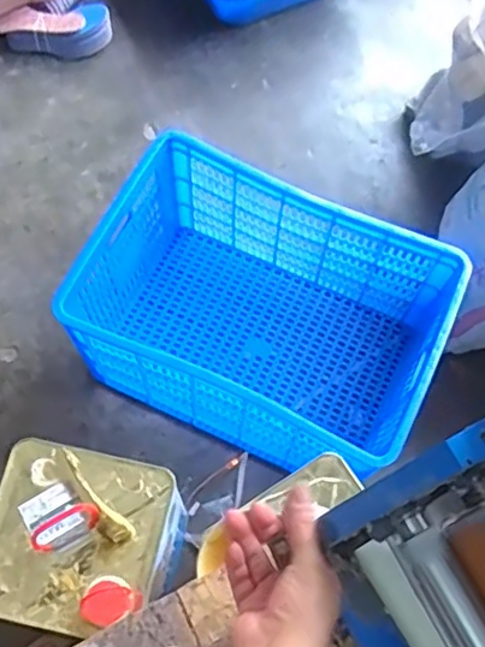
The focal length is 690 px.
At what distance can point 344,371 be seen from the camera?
4.663 feet

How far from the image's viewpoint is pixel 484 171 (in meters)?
1.311

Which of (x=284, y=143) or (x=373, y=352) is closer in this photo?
(x=373, y=352)

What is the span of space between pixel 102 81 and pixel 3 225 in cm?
42.9

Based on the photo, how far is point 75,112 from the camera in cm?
165.3

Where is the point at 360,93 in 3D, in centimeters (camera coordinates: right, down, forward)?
(29.2, -56.8, 173.8)

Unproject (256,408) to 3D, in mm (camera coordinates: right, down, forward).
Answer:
(25, 144, 1172)

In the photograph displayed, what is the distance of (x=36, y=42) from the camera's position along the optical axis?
1700mm

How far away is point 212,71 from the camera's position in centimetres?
175.8

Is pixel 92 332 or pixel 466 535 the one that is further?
pixel 92 332

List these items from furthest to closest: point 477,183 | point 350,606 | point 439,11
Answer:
point 439,11 → point 477,183 → point 350,606

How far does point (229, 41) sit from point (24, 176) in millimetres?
627

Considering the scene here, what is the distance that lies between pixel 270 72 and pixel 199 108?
0.205 m

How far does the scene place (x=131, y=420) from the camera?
137.7cm

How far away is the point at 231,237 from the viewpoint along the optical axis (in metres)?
1.479

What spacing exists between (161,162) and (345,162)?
1.743 ft

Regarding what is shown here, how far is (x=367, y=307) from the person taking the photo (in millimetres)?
1446

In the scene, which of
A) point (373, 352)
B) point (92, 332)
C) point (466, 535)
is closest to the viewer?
point (466, 535)

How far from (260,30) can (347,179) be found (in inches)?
18.99

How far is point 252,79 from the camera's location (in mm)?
1762

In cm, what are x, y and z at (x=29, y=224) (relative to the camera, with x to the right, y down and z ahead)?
(-46.7, -21.7, 154.1)

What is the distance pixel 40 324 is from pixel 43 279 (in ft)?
0.349

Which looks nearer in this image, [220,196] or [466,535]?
[466,535]
